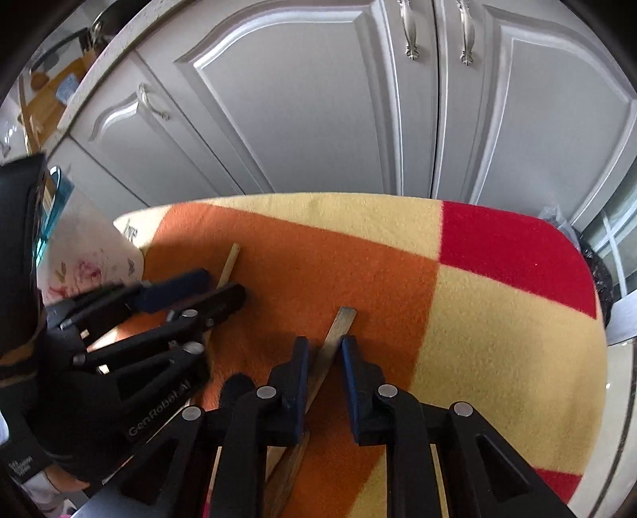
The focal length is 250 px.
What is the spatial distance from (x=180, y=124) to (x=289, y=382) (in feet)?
1.707

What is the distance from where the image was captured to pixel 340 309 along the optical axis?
131 mm

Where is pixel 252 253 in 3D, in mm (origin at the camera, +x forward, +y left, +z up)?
(164, 47, 20)

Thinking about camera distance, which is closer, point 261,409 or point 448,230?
point 261,409

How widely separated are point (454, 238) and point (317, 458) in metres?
0.145

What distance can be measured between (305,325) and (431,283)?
0.240ft

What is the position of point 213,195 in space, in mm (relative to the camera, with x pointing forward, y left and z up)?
(604, 296, 243)

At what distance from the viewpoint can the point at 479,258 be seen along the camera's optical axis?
0.394ft

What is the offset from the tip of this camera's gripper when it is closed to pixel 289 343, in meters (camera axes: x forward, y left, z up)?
(0.005, 0.019, 0.003)

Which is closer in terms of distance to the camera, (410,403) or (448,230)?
(410,403)

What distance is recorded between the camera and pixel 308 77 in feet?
0.848

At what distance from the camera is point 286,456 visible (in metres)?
0.108

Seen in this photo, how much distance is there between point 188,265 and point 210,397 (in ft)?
0.347

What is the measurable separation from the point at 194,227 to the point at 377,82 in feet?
0.991

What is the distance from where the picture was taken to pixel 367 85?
10.16 inches

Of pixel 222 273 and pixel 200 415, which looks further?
pixel 222 273

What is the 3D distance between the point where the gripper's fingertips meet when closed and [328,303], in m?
0.026

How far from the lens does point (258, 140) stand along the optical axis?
0.397 metres

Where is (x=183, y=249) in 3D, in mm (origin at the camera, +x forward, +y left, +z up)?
(189, 119, 29)

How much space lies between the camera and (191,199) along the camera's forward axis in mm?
640

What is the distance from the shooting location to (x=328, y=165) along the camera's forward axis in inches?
17.27

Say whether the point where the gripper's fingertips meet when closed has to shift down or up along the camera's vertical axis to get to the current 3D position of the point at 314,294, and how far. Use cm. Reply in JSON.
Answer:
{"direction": "up", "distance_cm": 3.0}

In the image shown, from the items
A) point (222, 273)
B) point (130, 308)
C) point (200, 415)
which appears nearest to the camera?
point (200, 415)

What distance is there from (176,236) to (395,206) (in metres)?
0.191

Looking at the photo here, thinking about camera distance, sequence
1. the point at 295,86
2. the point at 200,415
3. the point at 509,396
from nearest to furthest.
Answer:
1. the point at 200,415
2. the point at 509,396
3. the point at 295,86

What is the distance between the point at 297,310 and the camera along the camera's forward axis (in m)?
0.140

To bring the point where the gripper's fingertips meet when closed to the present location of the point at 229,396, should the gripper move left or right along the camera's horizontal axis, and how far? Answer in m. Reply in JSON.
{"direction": "left", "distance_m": 0.056}
